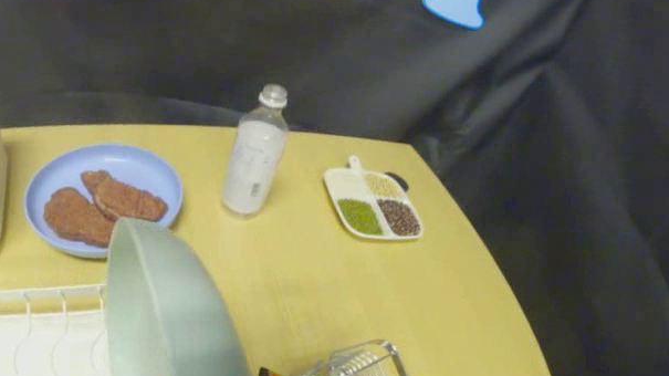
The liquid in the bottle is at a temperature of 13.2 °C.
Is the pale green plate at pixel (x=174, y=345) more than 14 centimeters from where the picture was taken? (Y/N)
N

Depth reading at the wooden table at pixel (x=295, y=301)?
40.9 centimeters

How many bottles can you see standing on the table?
One bottle

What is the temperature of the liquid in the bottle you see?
The liquid in the bottle is at 13.2 °C.

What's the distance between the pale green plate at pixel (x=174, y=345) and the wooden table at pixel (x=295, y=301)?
35.0 centimeters

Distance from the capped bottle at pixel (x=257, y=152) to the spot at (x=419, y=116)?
63.6 centimeters

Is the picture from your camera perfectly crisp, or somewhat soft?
The picture is somewhat soft, with fine details blurred.

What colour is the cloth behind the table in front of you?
The cloth behind the table is black.

